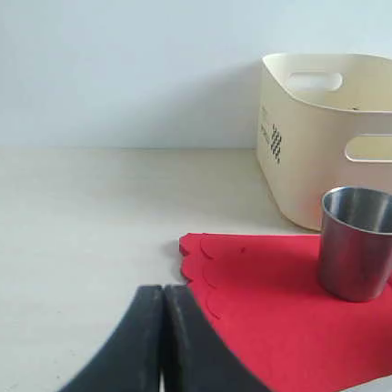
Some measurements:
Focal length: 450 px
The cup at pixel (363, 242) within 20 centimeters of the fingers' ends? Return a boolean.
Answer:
False
